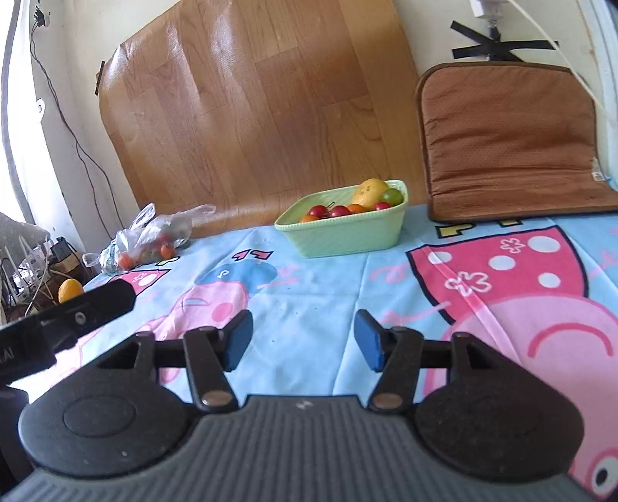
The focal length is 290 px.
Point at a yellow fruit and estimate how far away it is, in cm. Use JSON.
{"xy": [367, 194], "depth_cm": 40.2}
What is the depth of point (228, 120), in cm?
52.3
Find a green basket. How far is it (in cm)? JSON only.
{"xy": [372, 231], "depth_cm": 32.4}
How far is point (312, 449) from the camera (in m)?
0.043
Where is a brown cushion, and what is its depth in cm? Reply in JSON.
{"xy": [509, 133], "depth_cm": 36.1}
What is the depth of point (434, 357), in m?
0.082
